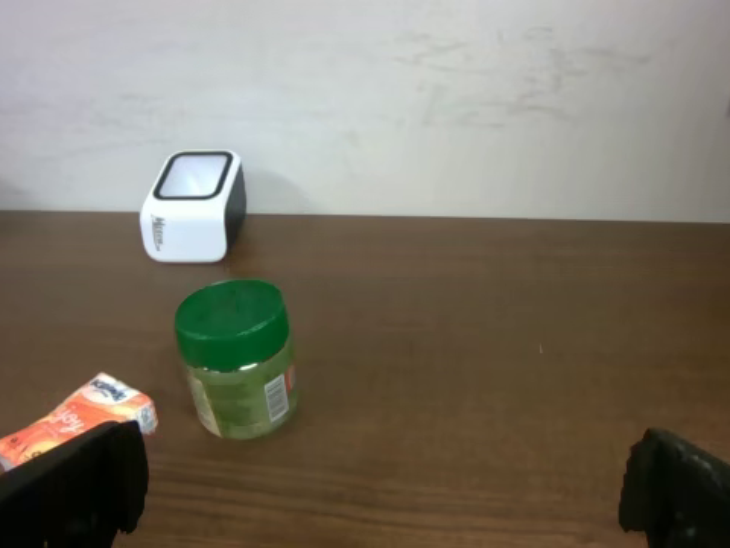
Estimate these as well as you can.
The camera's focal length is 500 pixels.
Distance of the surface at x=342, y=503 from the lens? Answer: That's 10.9 inches.
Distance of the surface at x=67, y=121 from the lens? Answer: That's 24.3 inches.
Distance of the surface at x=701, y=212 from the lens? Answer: That's 22.8 inches.
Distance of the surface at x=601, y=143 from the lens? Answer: That's 21.9 inches.
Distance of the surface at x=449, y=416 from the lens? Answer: That's 13.0 inches.
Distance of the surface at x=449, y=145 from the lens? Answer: That's 22.7 inches.
